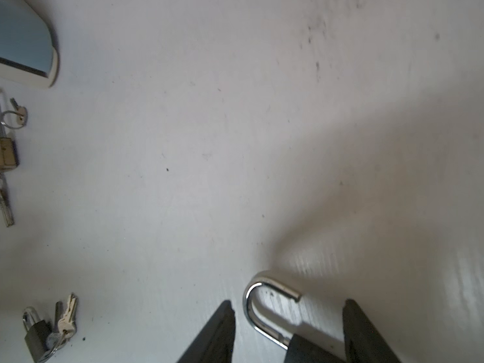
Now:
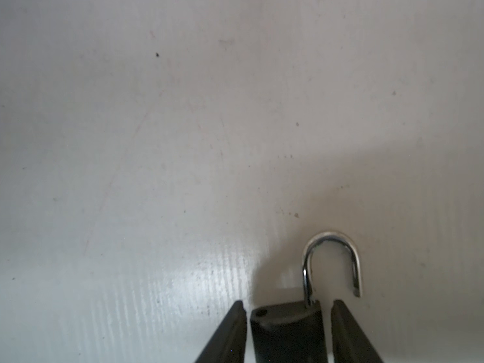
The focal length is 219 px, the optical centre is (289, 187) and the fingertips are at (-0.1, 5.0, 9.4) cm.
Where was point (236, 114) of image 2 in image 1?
[219, 209]
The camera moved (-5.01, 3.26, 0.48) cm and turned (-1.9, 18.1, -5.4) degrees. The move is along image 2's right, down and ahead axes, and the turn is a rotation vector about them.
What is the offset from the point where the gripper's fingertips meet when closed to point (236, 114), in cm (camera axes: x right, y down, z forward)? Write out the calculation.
In image 1: (219, 209)
Lens distortion: small
Without the rotation = (219, 209) rotated by (1.9, -18.1, 5.4) degrees = (129, 193)
Parallax in x = 129 - 236 = -107 px
Pixels from centre = 129 - 289 = -160 px
Depth = (focal length * move right - pixels from centre * move ahead) / parallax = (219 * (-5.01) - (-160) * 0.48) / (-107) = (-1097.19 - (-76.8)) / (-107) = -1020.39 / (-107) = 9.5 cm
Right of the camera ≈ -2.3 cm
Down from the camera ≈ -3.0 cm
Offset = (right, down, depth) - fingertips = (-2.3, -3.0, 9.5) - (-0.1, 5.0, 9.4) = (-2.2, -8.0, 0.1) cm
Is that point where the fingertips would close? no
